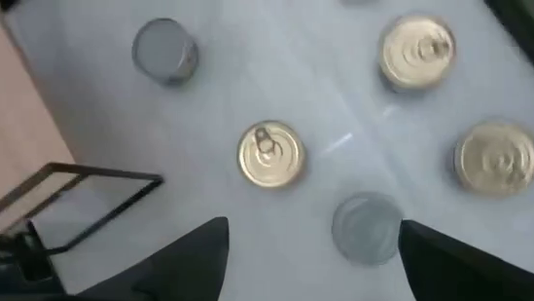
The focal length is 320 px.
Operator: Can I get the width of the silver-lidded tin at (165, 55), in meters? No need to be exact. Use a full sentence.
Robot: Width-wise, the silver-lidded tin at (165, 55) comes in at 0.09 m.
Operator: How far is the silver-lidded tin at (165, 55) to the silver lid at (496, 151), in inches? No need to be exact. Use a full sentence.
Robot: The segment joining the silver-lidded tin at (165, 55) and the silver lid at (496, 151) has a length of 17 in.
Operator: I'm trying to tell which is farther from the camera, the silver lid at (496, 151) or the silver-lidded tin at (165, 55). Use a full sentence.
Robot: From the camera's viewpoint, the farther of the silver lid at (496, 151) and the silver-lidded tin at (165, 55) is the silver-lidded tin.
